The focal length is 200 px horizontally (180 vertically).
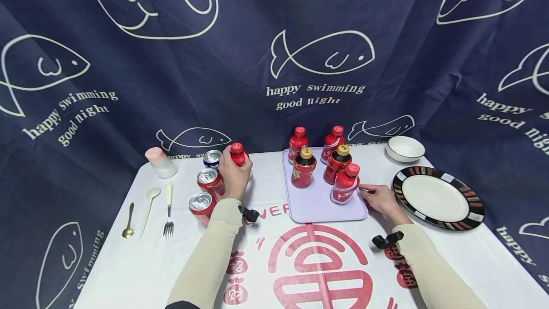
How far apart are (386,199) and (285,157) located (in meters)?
0.334

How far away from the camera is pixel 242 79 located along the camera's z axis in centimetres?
47.5

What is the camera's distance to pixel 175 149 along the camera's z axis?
2.260ft

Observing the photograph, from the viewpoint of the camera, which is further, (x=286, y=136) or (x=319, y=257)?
(x=286, y=136)

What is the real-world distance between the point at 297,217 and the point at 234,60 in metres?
0.461

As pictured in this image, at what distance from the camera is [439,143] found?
2.123 ft

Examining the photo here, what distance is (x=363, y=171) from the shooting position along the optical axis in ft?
2.229

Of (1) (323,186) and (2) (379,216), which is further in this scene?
(1) (323,186)

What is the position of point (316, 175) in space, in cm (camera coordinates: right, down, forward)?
(15.0, 7.5, 64.9)

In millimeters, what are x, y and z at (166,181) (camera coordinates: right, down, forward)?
(-335, 97, 656)

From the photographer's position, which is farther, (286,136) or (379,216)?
(286,136)

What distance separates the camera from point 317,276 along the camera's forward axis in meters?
0.453

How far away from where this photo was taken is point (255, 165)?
0.701 m

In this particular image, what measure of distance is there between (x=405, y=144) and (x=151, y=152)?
0.797 metres

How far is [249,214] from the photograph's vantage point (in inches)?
18.65

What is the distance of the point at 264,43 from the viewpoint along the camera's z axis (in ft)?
1.402

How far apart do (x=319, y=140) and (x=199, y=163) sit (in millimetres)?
429

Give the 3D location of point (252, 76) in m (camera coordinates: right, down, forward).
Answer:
(-0.040, -0.202, 0.473)

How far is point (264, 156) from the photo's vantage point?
2.369 ft

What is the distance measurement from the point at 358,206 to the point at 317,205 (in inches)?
4.38

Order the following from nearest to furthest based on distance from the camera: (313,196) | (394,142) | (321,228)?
(321,228), (313,196), (394,142)

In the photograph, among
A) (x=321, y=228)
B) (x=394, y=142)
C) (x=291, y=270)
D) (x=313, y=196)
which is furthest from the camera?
(x=394, y=142)

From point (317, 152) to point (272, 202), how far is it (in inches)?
10.49
